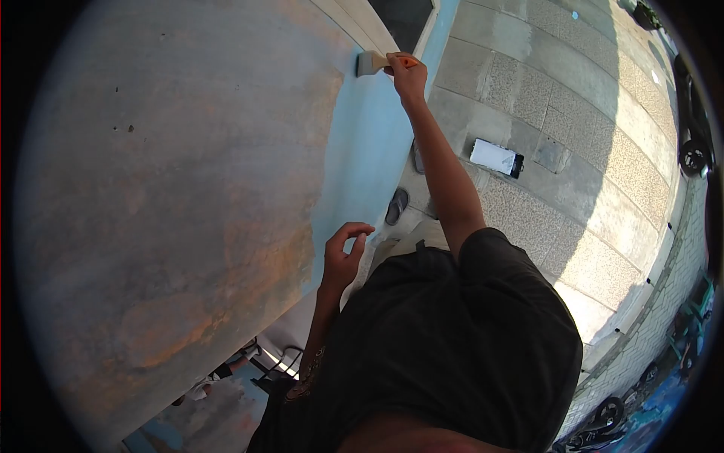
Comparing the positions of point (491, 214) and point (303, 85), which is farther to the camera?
point (491, 214)

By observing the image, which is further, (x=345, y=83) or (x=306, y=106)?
(x=345, y=83)

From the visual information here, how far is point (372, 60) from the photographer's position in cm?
43.5

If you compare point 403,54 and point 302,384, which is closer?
point 302,384

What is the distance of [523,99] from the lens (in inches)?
40.45

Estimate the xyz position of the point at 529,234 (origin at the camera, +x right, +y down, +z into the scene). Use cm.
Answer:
(103.3, 6.4, 123.3)

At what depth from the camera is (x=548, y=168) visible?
3.546ft

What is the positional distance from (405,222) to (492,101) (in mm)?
975

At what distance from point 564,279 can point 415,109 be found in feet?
5.37

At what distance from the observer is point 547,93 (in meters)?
0.93

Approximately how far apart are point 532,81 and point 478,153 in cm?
66.2

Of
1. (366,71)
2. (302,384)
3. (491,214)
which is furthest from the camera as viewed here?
(491,214)

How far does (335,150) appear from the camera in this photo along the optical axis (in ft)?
1.99

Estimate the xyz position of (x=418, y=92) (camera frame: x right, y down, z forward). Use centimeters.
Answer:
(9.9, -25.8, 39.4)

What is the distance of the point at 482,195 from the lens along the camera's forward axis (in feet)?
4.21

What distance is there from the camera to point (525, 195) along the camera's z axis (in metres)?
1.18

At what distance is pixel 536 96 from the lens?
97.6 centimetres

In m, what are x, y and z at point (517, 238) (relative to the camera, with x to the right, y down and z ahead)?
(0.968, 0.089, 1.281)

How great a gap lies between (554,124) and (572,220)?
62.6 cm

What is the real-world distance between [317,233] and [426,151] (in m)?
0.44

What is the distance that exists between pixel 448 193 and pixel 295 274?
508 millimetres

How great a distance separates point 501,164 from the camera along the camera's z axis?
1.17 m

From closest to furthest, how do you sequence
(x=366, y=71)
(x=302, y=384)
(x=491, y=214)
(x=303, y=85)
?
(x=302, y=384), (x=303, y=85), (x=366, y=71), (x=491, y=214)
